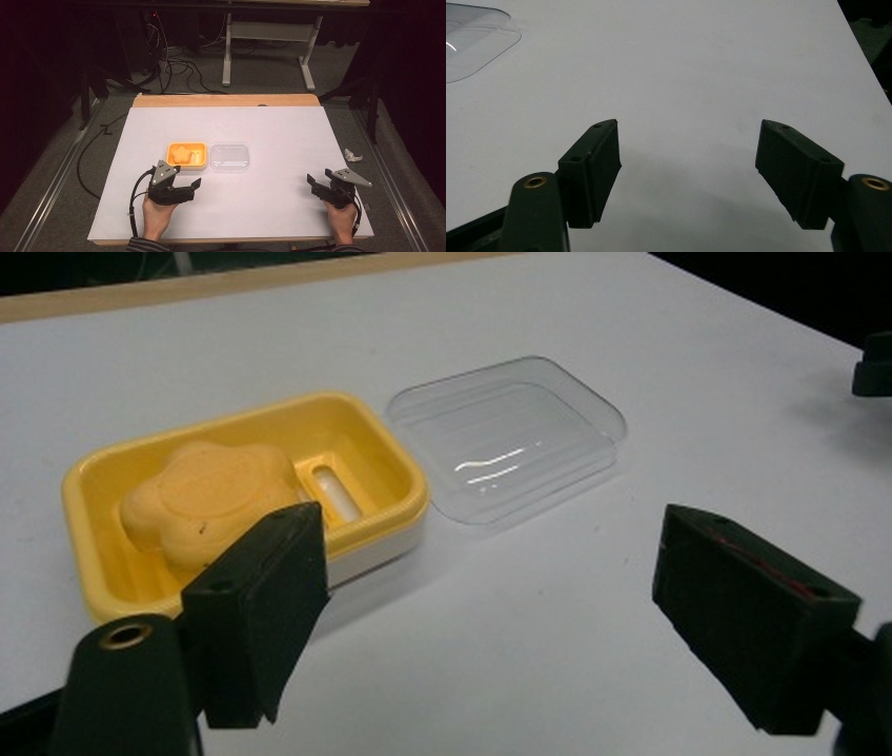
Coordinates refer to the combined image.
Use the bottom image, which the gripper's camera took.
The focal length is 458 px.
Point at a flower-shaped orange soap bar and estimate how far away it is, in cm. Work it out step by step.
Pixel: (205, 499)
Edges: (137, 545), (277, 449)
Span in pixels = √((277 − 137)² + (545 − 449)²) = 170 px
Actual span ≈ 6.1 cm
Depth = focal length × actual span / span in pixels = 458 × 6.1 / 170 = 16.4 cm
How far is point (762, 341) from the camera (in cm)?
42.3
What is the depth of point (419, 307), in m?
0.384
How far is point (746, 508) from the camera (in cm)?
26.3
